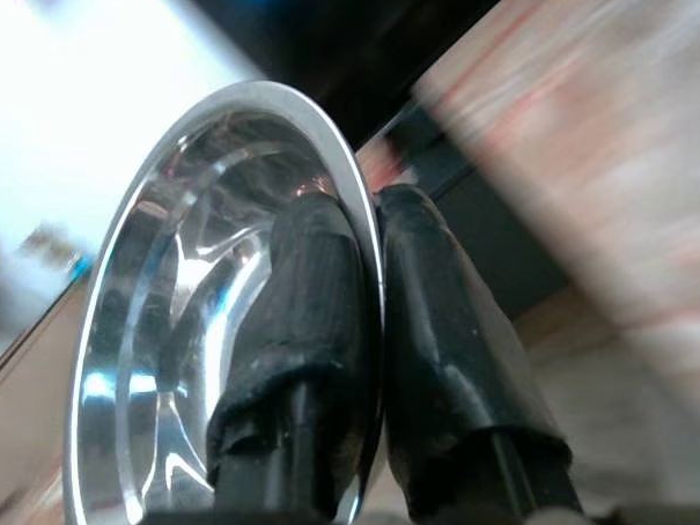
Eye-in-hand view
<question>Depth estimate for the bowl at x=207, y=326, please.
Options: 131.9 centimetres | 34.3 centimetres | 67.2 centimetres | 17.5 centimetres</question>
<answer>17.5 centimetres</answer>
<question>Depth to pixel x=67, y=505, please.
Options: 32.2 centimetres | 14.7 centimetres</question>
<answer>14.7 centimetres</answer>
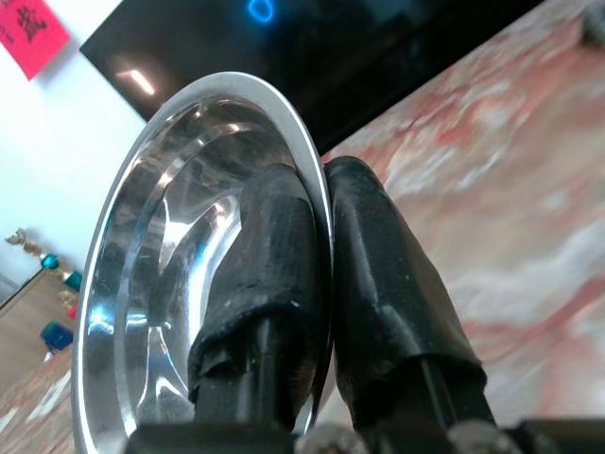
<question>Depth estimate for the steel bowl at x=170, y=274, please.
Options: 17.8 centimetres | 74.9 centimetres | 8.7 centimetres | 36.5 centimetres</question>
<answer>17.8 centimetres</answer>
<question>Depth to pixel x=543, y=230, please.
Options: 25.2 centimetres | 47.8 centimetres</question>
<answer>25.2 centimetres</answer>
